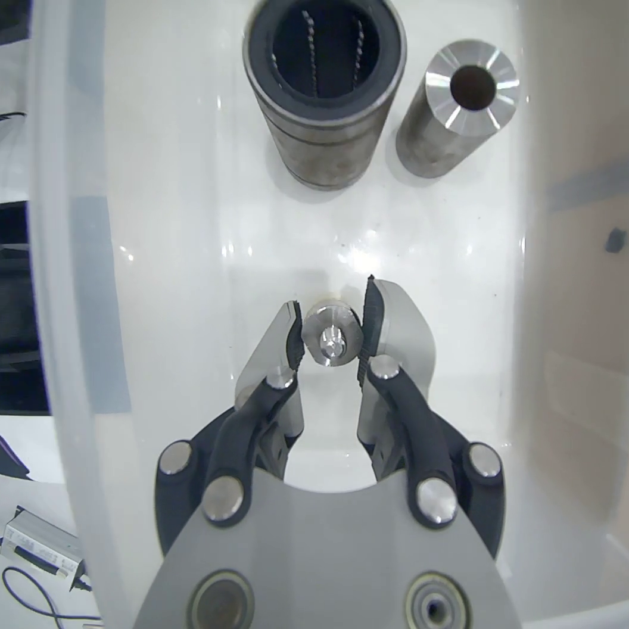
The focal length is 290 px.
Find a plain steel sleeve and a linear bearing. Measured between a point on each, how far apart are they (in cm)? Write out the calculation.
Plain steel sleeve: at (454, 118), depth ≈ 10.5 cm
Linear bearing: at (322, 118), depth ≈ 8.7 cm
Gap across the image ≈ 5.1 cm
Depth gap = 10.5 − 8.7 = 1.8 cm
Total distance = √(gap across the image² + depth gap²) = √(5.1² + 1.8²) = 5.4 cm
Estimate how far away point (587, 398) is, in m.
0.12
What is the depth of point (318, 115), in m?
0.09
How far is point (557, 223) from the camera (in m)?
0.14
